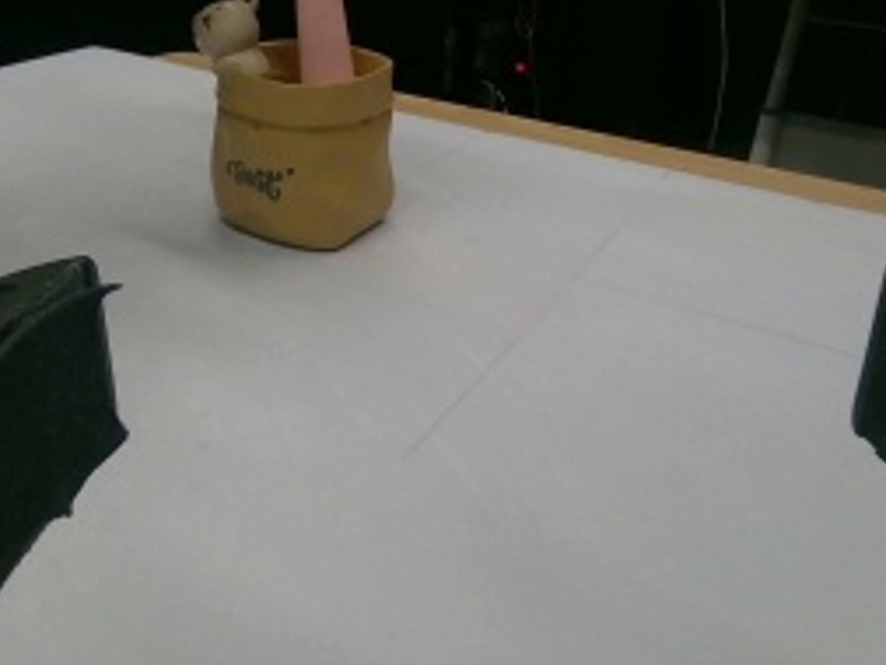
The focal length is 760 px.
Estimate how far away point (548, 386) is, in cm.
25.8
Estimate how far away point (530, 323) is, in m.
0.291
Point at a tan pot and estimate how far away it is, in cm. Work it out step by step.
Location: (299, 162)
Edge pixels: (215, 145), (386, 145)
Size in the image = 386 - 215 = 171 px
Physical size ≈ 7.5 cm
Distance = focal length × physical size / size in the image = 760 × 7.5 / 171 = 33.3 cm
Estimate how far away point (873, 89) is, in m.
1.486
